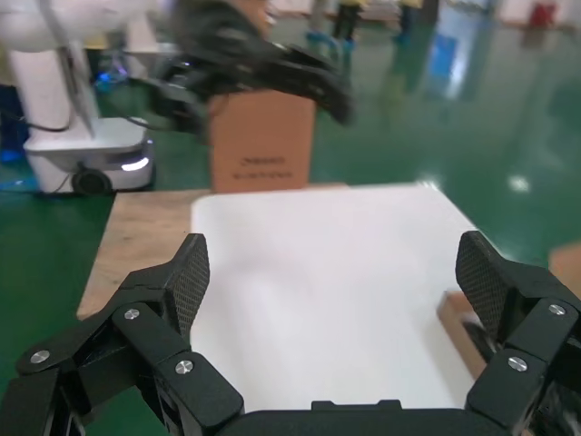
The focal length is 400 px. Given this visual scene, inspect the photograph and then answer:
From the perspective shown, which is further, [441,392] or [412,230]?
[412,230]

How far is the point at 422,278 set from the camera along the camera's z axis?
0.69 metres

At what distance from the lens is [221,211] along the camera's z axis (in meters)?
0.87

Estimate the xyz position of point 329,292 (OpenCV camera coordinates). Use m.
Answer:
(0.068, 0.127, 0.666)

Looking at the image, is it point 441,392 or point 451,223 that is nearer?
point 441,392

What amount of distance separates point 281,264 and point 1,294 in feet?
4.13

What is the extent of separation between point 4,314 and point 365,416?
5.444 feet

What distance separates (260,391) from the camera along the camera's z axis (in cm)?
52.1

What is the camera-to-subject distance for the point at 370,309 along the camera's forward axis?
636 mm

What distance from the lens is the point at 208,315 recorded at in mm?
628

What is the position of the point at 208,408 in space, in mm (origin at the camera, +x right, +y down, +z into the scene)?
(-15, 35, 73)

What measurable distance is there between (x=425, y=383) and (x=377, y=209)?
1.391 feet

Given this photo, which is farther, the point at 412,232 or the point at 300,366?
the point at 412,232

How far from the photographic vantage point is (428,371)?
54.7 cm

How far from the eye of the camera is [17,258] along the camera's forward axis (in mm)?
1615

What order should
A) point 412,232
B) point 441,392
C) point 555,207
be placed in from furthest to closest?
point 555,207 → point 412,232 → point 441,392

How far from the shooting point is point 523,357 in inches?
3.14

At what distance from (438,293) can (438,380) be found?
0.544 feet

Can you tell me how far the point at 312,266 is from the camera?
72.0 centimetres

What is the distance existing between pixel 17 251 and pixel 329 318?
155.4cm

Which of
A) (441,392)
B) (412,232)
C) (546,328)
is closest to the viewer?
(546,328)

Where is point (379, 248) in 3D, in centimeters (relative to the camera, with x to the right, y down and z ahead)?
(17.3, 5.9, 76.5)

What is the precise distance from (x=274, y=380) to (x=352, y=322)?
0.507ft
